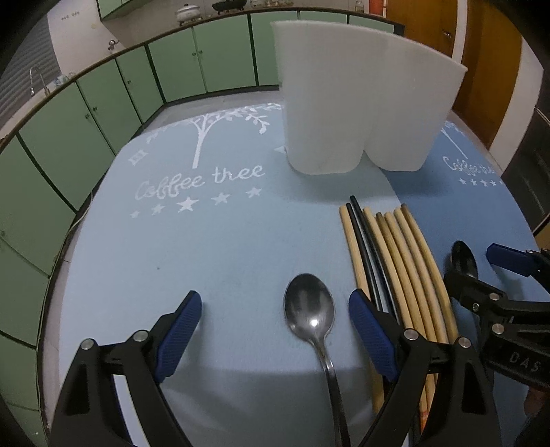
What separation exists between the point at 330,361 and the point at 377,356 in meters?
0.03

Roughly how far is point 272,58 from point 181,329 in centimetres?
185.8

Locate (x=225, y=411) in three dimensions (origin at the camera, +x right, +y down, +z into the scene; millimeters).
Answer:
(-28, 99, 85)

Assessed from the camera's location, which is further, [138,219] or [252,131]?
[252,131]

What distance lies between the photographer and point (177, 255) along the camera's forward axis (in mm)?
139

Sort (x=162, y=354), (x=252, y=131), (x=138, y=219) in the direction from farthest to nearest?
(x=252, y=131) > (x=138, y=219) > (x=162, y=354)

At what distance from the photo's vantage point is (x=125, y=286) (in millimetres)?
127

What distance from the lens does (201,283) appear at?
0.13 m

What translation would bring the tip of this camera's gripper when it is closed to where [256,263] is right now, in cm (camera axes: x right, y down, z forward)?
(-1.1, -1.6, 0.2)

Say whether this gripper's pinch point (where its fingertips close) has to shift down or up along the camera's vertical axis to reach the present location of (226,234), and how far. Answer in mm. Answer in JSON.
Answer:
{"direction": "up", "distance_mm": 34}

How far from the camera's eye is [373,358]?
0.244ft

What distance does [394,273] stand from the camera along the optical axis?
0.385ft

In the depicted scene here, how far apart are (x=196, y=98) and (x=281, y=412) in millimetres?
2148

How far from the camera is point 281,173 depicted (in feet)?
0.57

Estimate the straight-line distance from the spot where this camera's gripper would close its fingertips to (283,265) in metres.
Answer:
0.02

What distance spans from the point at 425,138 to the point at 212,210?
0.19m

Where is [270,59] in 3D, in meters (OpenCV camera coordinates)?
(-0.038, -1.399, 1.260)

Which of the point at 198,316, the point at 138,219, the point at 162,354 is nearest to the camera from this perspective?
the point at 162,354

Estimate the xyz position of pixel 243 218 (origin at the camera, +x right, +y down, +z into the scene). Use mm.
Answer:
(-22, -11, 152)

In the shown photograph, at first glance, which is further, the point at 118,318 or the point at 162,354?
the point at 118,318

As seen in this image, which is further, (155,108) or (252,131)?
(155,108)

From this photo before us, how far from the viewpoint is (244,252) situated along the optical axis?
5.40 inches

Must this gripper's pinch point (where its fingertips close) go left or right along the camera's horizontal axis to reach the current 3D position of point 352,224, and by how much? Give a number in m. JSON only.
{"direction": "right", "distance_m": 0.055}

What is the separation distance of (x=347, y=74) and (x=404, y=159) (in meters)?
0.10

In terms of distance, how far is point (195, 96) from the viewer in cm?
156.2

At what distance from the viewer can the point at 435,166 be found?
175 millimetres

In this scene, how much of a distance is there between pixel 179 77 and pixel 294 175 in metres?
2.01
